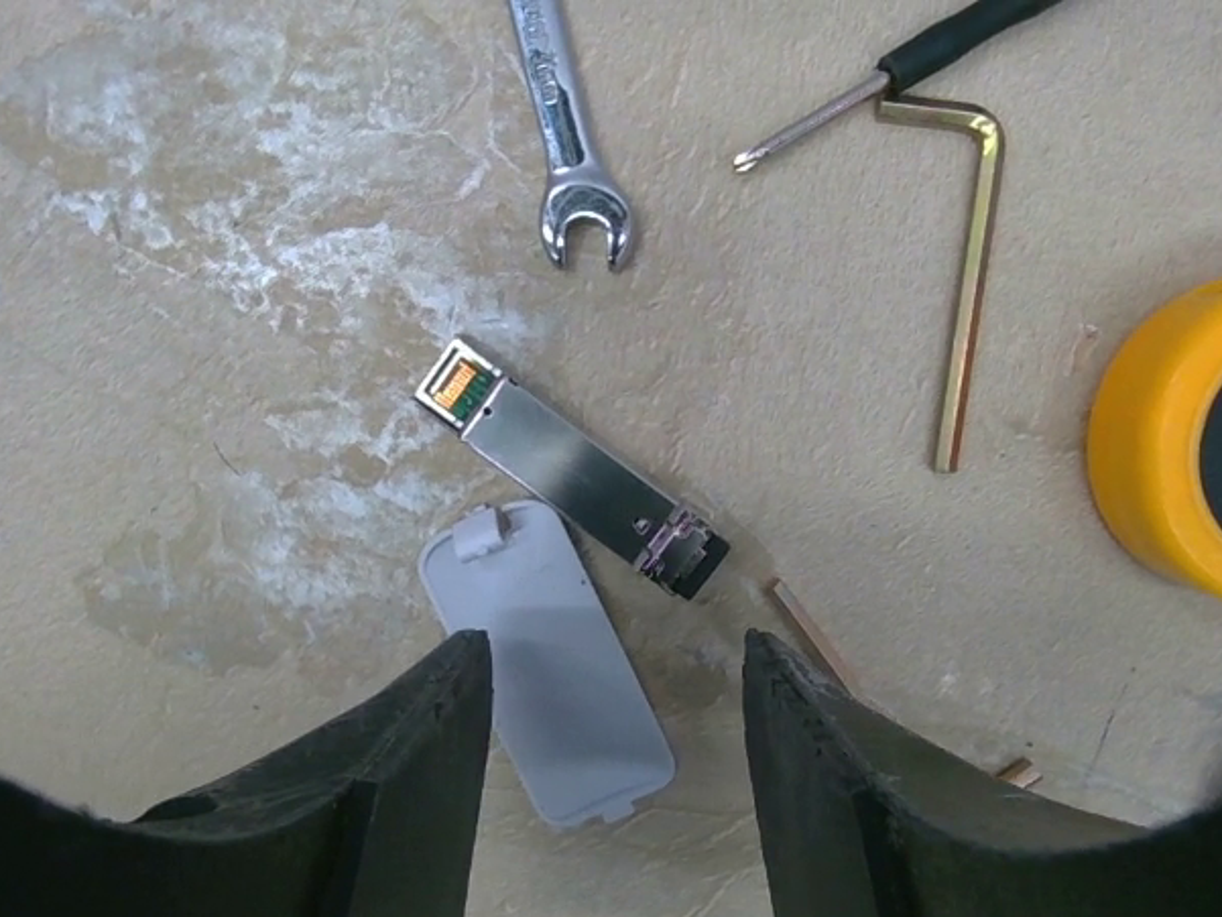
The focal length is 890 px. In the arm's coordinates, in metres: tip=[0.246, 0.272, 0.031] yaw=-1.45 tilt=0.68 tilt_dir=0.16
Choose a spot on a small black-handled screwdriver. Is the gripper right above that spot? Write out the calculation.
Small black-handled screwdriver: pixel (950, 39)
Spot straight below the gripper: (620, 631)
Error right in the picture ≈ 0.053 m
Error up in the picture ≈ 0.099 m
Picture right, in the arm's axes = (cos(yaw), sin(yaw)) = (cos(-1.45), sin(-1.45)) = (0.121, -0.993)
Picture up, in the arm's axes = (-sin(yaw), cos(yaw)) = (0.993, 0.121)
Move = error right × picture right + error up × picture up = 0.053 × (0.121, -0.993) + 0.099 × (0.993, 0.121) = (0.105, -0.041) m
Goal = tip + move = (0.246, 0.272) + (0.105, -0.041) = (0.351, 0.231) m
Length of the move = √(0.105² + (-0.041)²) = 0.113 m
Lined up (within 0.02 m)? 0.113 ≥ 0.02, so no
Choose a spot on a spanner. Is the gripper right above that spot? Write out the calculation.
Spanner: pixel (584, 198)
Spot straight below the gripper: (620, 631)
Error right in the picture ≈ -0.005 m
Error up in the picture ≈ 0.075 m
Picture right, in the arm's axes = (cos(yaw), sin(yaw)) = (cos(-1.45), sin(-1.45)) = (0.121, -0.993)
Picture up, in the arm's axes = (-sin(yaw), cos(yaw)) = (0.993, 0.121)
Move = error right × picture right + error up × picture up = -0.005 × (0.121, -0.993) + 0.075 × (0.993, 0.121) = (0.074, 0.014) m
Goal = tip + move = (0.246, 0.272) + (0.074, 0.014) = (0.320, 0.286) m
Length of the move = √(0.074² + 0.014²) = 0.075 m
Lined up (within 0.02 m)? 0.075 ≥ 0.02, so no
